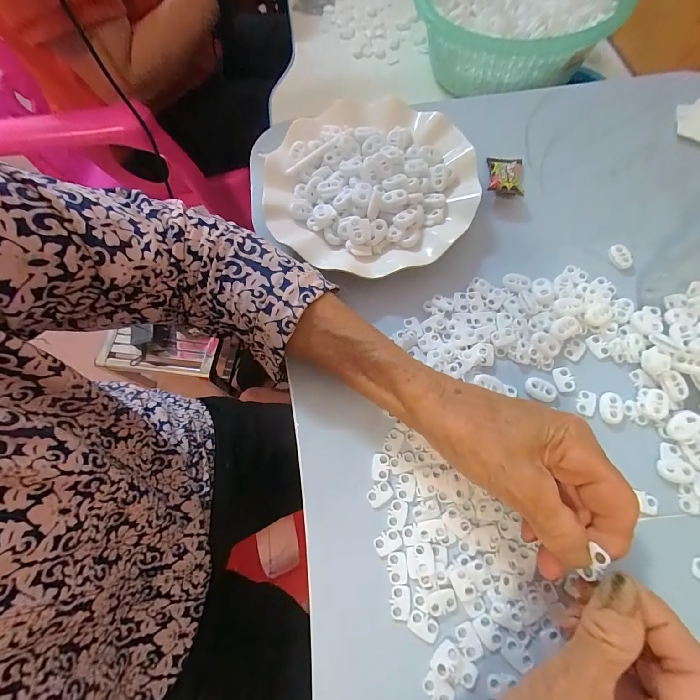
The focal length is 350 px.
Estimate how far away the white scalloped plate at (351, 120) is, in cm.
31.0
